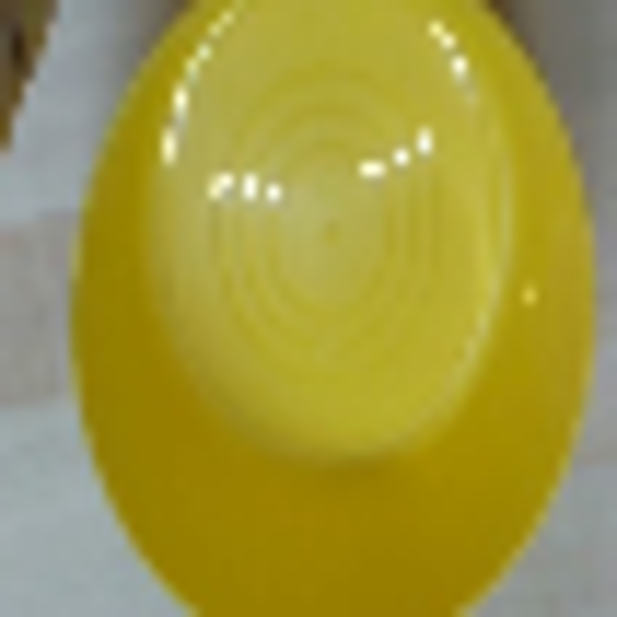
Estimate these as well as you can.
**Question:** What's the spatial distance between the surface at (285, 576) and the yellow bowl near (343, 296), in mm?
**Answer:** 52mm

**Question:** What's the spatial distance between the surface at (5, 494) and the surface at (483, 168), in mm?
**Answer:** 136mm

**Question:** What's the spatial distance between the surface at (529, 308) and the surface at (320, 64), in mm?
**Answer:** 63mm

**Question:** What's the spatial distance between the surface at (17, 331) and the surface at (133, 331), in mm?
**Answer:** 40mm

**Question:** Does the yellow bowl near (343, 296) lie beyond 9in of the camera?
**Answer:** Yes

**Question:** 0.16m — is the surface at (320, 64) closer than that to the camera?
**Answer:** No

